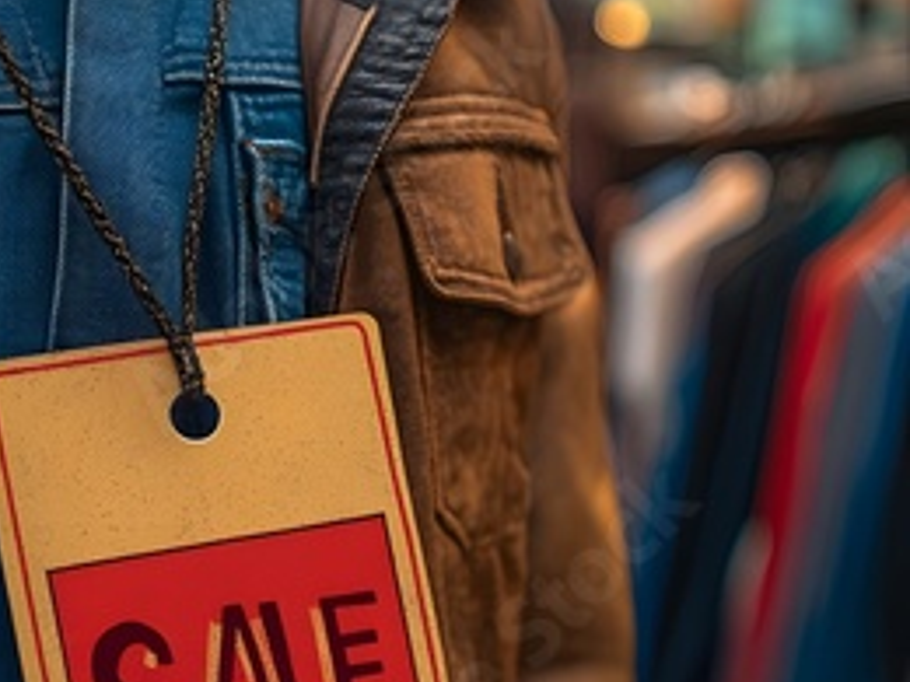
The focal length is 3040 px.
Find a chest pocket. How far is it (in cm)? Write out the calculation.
Position in the image: (484, 288)
Edge pixels: (481, 96), (484, 540)
Span in pixels = sqrt((484 - 481)^2 + (540 - 96)^2) = 444 px
Physical span: about 15.8 cm
Depth = focal length * physical span / span in pixels = 3040 * 15.8 / 444 = 108.2 cm
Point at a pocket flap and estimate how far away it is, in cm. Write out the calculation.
Position in the image: (488, 204)
Edge pixels: (432, 106), (547, 309)
Span in pixels = sqrt((547 - 432)^2 + (309 - 106)^2) = 233 px
Physical span: about 8.3 cm
Depth = focal length * physical span / span in pixels = 3040 * 8.3 / 233 = 108.3 cm
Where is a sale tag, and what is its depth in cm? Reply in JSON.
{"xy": [218, 617], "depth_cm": 98.4}
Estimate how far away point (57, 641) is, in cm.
96.5
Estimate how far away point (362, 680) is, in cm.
100.5
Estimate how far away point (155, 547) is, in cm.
97.8
